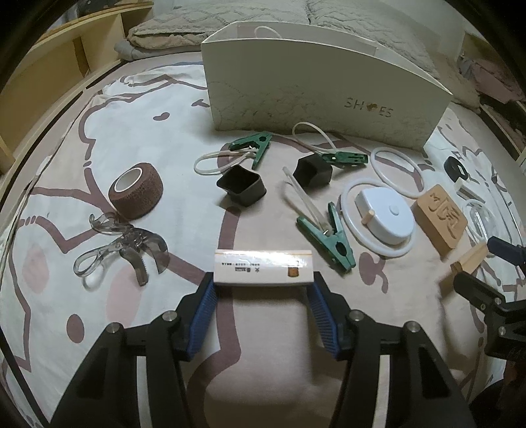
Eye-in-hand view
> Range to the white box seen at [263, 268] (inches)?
4.1 in
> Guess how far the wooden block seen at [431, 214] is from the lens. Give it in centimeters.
14.1 cm
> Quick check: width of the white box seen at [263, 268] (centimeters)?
1.9 cm
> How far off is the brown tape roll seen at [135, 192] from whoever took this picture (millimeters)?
129 mm
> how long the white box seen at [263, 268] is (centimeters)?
5.3 cm
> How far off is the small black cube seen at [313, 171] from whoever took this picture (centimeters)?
14.9 cm
